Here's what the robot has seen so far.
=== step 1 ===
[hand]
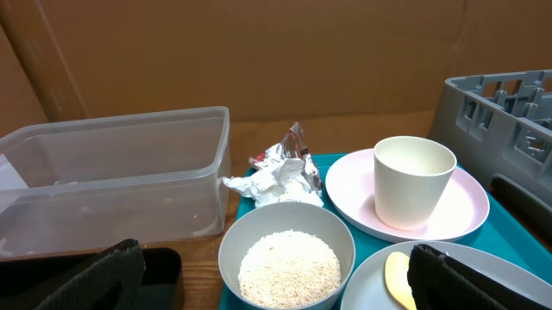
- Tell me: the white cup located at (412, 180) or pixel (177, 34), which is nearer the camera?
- the white cup located at (412, 180)
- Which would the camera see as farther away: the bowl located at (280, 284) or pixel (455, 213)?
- pixel (455, 213)
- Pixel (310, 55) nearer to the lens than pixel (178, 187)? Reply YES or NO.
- NO
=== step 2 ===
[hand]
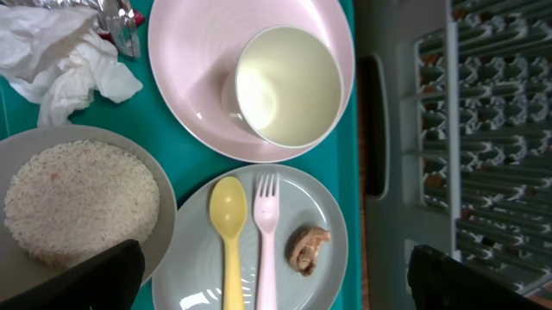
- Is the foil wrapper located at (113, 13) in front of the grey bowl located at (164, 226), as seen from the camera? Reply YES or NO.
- YES
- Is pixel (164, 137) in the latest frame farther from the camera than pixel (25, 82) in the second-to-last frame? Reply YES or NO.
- NO
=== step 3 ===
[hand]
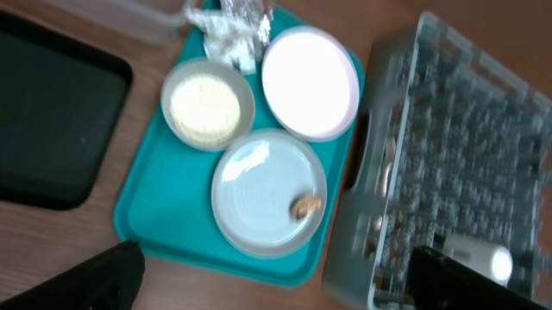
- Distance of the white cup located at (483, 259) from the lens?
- about 474 millimeters
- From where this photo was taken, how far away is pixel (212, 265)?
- about 383 millimeters
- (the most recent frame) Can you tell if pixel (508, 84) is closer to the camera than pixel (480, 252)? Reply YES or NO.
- NO
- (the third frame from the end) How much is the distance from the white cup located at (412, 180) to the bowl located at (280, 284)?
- about 155 millimeters
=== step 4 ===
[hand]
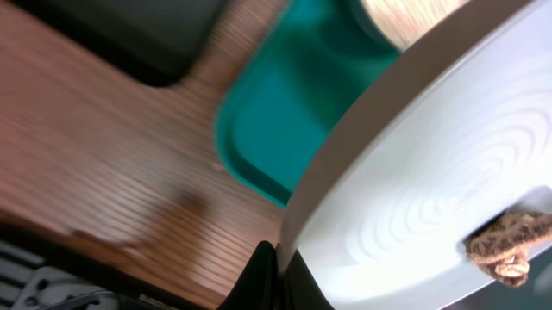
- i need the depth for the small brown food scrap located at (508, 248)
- about 151 millimeters
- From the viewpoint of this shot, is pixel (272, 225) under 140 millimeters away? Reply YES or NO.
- NO
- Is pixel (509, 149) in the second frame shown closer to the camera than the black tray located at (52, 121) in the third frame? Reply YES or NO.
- NO
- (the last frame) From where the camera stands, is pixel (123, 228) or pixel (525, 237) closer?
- pixel (525, 237)
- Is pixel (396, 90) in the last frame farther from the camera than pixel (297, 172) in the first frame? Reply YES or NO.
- NO
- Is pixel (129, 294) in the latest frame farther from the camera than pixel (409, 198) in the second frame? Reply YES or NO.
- NO
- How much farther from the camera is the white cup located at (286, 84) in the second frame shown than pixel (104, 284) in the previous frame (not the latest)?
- 177 millimeters
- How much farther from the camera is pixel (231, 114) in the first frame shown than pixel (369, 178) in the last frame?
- 533 millimeters
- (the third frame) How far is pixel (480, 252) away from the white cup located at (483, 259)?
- about 13 millimeters
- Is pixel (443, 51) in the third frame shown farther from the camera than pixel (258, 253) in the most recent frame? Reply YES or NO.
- YES
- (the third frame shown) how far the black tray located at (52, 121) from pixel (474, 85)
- about 756 millimeters
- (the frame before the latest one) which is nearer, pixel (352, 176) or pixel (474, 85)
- pixel (352, 176)
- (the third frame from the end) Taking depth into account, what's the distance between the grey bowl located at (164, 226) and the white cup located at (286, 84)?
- about 155 millimeters
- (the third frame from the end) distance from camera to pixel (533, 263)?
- about 333 millimeters
